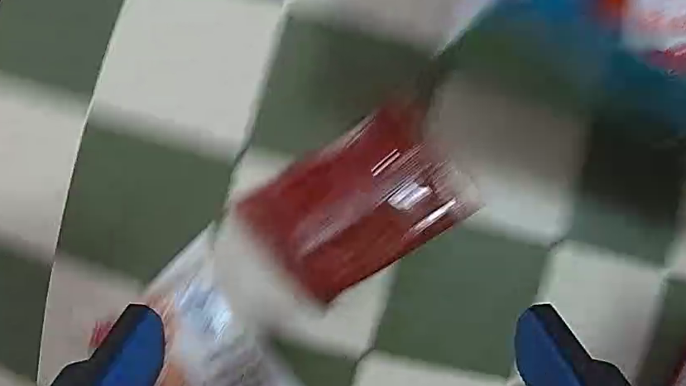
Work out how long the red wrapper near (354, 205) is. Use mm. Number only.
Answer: 91
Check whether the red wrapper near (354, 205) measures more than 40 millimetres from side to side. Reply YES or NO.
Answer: YES
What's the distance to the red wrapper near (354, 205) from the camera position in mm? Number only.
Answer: 235
